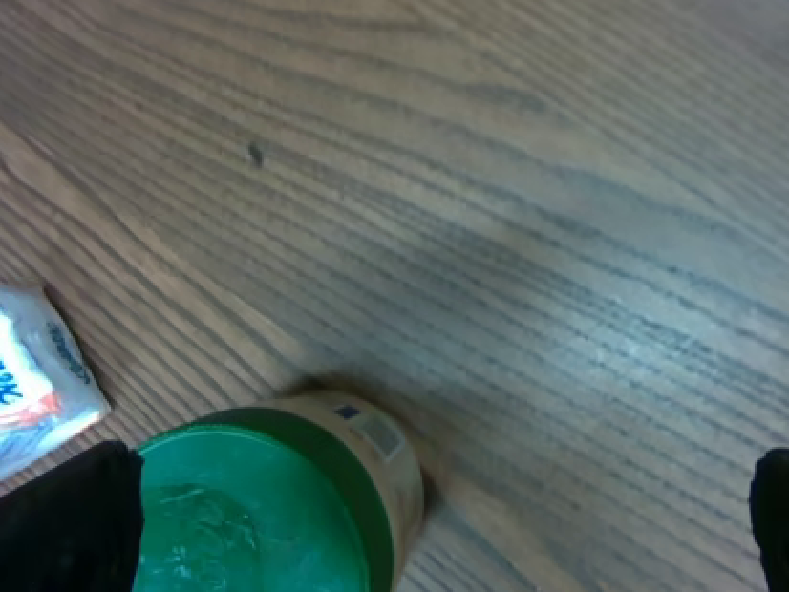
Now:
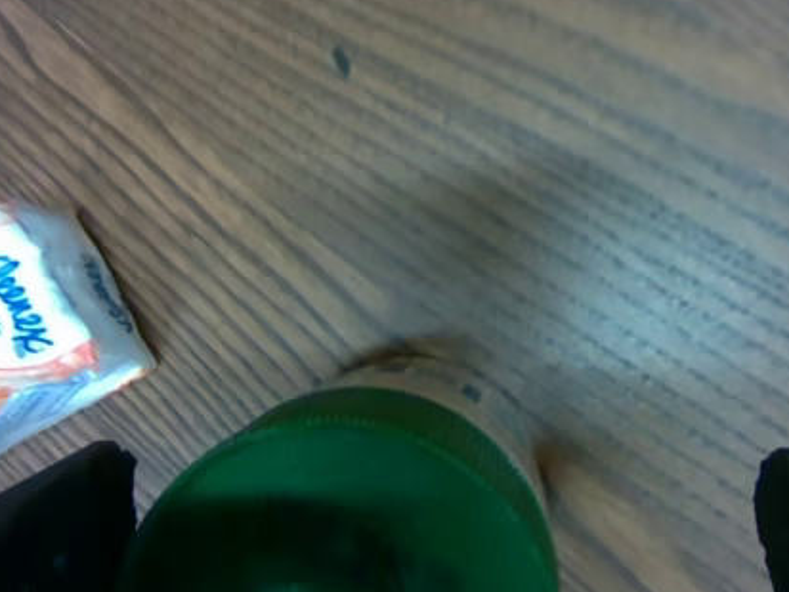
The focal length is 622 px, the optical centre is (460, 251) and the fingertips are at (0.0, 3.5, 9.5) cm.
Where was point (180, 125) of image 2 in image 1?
[128, 212]
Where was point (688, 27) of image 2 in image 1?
[530, 110]
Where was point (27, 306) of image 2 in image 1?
[1, 367]
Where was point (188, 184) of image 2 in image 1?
[135, 260]
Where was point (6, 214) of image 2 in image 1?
out of view
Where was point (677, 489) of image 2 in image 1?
[541, 489]
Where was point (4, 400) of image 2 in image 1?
out of view
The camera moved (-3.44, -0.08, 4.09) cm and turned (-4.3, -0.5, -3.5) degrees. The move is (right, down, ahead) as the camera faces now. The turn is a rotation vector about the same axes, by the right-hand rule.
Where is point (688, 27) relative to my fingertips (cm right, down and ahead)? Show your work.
Same point in image 1: (530, 110)
Lens distortion: small
With the camera's turn undone = (530, 110) rotated by (4.3, 0.5, 3.5) degrees = (547, 65)
Shift in x = 547 - 688 = -141 px
Pixels from centre = 547 - 460 = 87 px
Depth = (focal length * move right - pixels from centre * move ahead) / shift = (622 * (-3.44) - 87 * 4.09) / (-141) = (-2139.68 - 355.83) / (-141) = -2495.51 / (-141) = 17.7 cm
Right of the camera = (x - centre x) * depth / focal length = (688 - 460) * 17.7 / 622 = 6.5 cm
Down from the camera = (y - centre y) * depth / focal length = (27 - 251) * 17.7 / 622 = -6.4 cm
Offset = (right, down, depth) - fingertips = (6.5, -6.4, 17.7) - (0.0, 3.5, 9.5) = (6.5, -9.9, 8.2) cm
Between the fingers? no
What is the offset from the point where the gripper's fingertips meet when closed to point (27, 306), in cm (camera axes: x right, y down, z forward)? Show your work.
Same point in image 1: (1, 367)
Lens distortion: small, but the shift is too small to rely on once the turn is undone
Depth by eye: about 14.8 cm
Right of the camera = (x - centre x) * depth / focal length = (27 - 460) * 14.8 / 622 = -10.3 cm
Down from the camera = (y - centre y) * depth / focal length = (306 - 251) * 14.8 / 622 = 1.3 cm
Offset = (right, down, depth) - fingertips = (-10.3, 1.3, 14.8) - (0.0, 3.5, 9.5) = (-10.3, -2.2, 5.3) cm
Between the fingers? no
